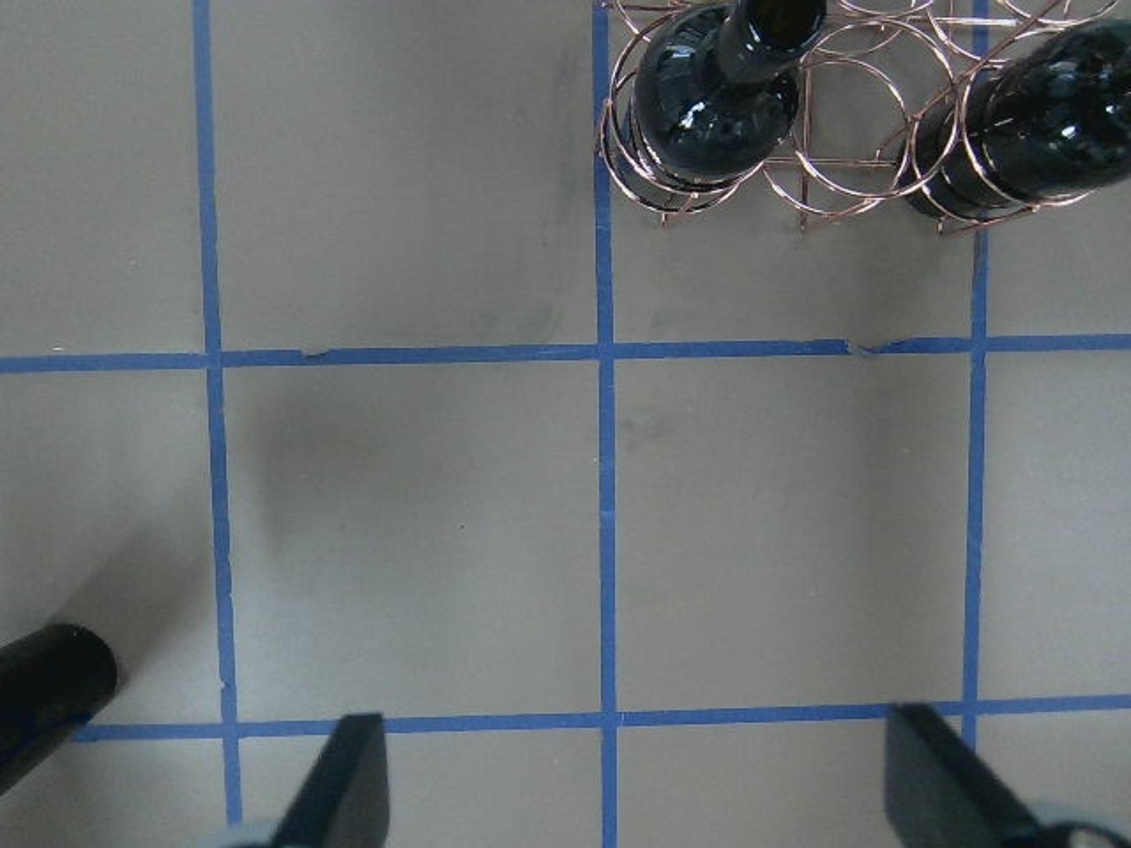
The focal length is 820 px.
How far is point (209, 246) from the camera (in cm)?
50.3
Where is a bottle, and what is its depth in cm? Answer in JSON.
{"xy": [1050, 113], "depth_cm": 35.3}
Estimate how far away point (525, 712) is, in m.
0.53
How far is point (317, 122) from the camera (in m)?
0.50
